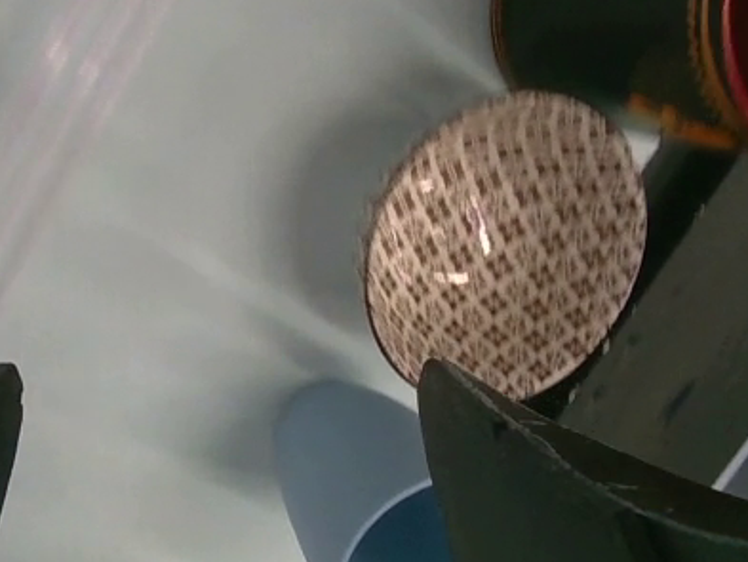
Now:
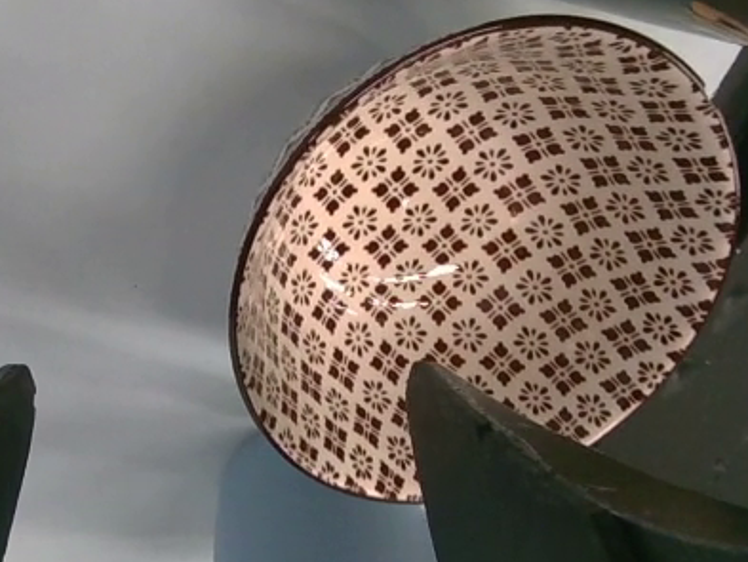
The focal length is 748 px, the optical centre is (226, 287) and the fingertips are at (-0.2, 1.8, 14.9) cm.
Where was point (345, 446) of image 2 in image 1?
[405, 356]
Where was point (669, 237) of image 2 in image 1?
[605, 253]
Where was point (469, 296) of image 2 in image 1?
[473, 295]
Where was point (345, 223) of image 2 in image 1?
[405, 229]
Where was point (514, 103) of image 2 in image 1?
[517, 161]
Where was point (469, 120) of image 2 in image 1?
[487, 171]
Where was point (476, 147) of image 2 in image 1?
[489, 192]
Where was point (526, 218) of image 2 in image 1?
[514, 245]
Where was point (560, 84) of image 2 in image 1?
[549, 148]
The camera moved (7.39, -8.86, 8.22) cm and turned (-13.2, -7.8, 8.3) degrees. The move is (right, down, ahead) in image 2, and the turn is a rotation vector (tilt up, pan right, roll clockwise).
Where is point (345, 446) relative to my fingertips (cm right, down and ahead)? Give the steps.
Match in image 1: (405, 356)
Lens distortion: small
Without the rotation = (405, 356) rotated by (13.2, 7.8, -8.3) degrees = (515, 146)
Shift in y = 146 - 446 = -300 px
Pixels from centre = 146 - 287 = -141 px
Depth = (focal length * move down - pixels from centre * move ahead) / shift = (748 * (-8.86) - (-141) * 8.22) / (-300) = (-6627.28 - (-1159.02)) / (-300) = -5468.26 / (-300) = 18.2 cm
Right of the camera = (x - centre x) * depth / focal length = (345 - 226) * 18.2 / 748 = 2.9 cm
Down from the camera = (y - centre y) * depth / focal length = (446 - 287) * 18.2 / 748 = 3.9 cm
Offset = (right, down, depth) - fingertips = (2.9, 3.9, 18.2) - (-0.2, 1.8, 14.9) = (3.1, 2.1, 3.3) cm
Is that point where the fingertips would close? no
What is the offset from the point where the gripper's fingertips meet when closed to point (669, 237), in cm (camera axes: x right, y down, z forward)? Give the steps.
Match in image 1: (605, 253)
Lens distortion: small
Without the rotation = (605, 253) rotated by (13.2, 7.8, -8.3) degrees = (743, -7)
Shift in y = -7 - 237 = -244 px
Pixels from centre = -7 - 287 = -294 px
Depth = (focal length * move down - pixels from centre * move ahead) / shift = (748 * (-8.86) - (-294) * 8.22) / (-244) = (-6627.28 - (-2416.68)) / (-244) = -4210.6 / (-244) = 17.3 cm
Right of the camera ~ 10.4 cm
Down from the camera ~ -1.2 cm
Offset = (right, down, depth) - fingertips = (10.4, -1.2, 17.3) - (-0.2, 1.8, 14.9) = (10.6, -3.0, 2.4) cm
Is that point where the fingertips would close? no
